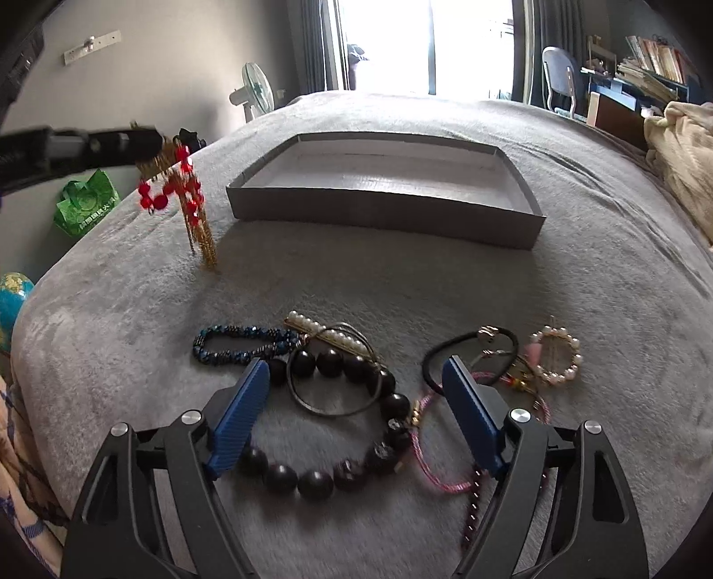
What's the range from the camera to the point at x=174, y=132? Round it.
Roughly 45 in from the viewpoint.
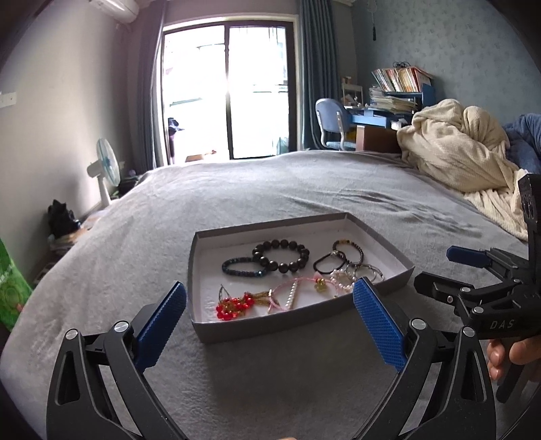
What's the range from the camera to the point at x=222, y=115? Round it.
Roughly 99 in from the viewpoint.
